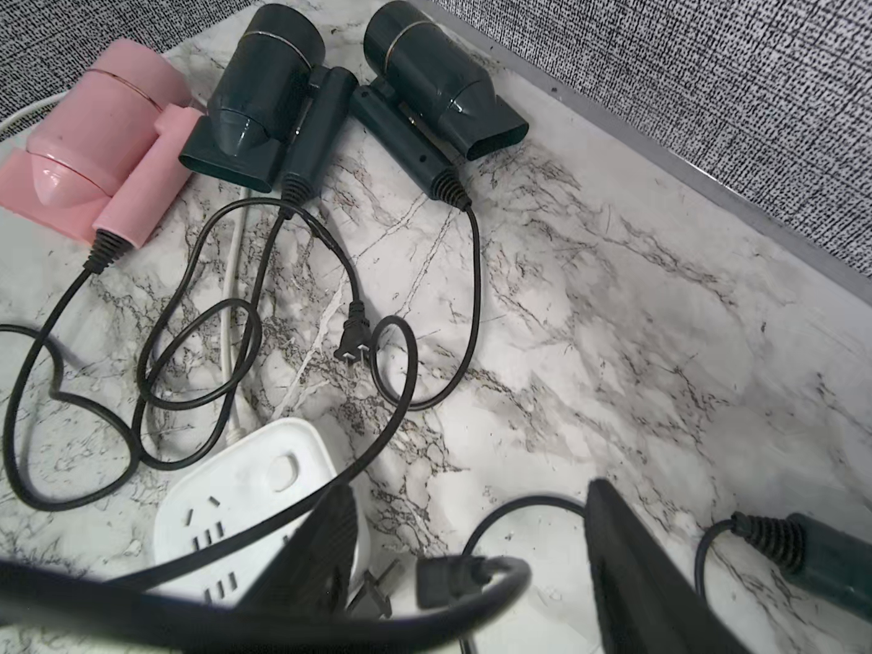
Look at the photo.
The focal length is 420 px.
Distance from the jaw tips to the black plug near (353,340) along the approach axis? A rough figure will do.
=> 0.18 m
The gripper must shift which way to line up with the black plug near (353,340), left or right?
=> left
